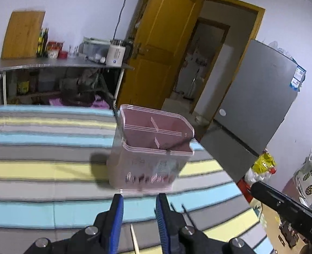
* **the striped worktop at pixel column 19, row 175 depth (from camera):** 0.233 metres
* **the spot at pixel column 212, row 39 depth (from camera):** 3.215 metres
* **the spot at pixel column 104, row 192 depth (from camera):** 0.290 metres
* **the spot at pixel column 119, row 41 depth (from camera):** 1.272 metres
